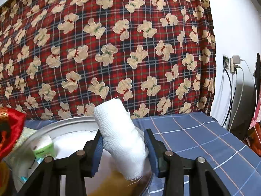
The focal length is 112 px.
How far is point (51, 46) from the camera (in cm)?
28.6
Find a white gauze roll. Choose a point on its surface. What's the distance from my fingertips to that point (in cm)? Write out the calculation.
Where the fingertips would meet: at (125, 133), depth ≈ 12.9 cm
White gauze roll: at (121, 137), depth ≈ 9.3 cm
Forward = object depth - fingertip depth = 9.3 - 12.9 = -3.6 cm
Right of the fingertips ≈ -0.4 cm
Down from the fingertips ≈ -0.6 cm
Distance = √(forward² + right² + down²) = √((-3.6)² + (-0.4)² + (-0.6)²) = 3.7 cm
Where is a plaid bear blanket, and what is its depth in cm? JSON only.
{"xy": [104, 50], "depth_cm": 33.2}
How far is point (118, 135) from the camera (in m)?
0.094
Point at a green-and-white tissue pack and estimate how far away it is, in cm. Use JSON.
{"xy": [44, 148], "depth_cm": 15.6}
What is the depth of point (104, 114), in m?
0.097
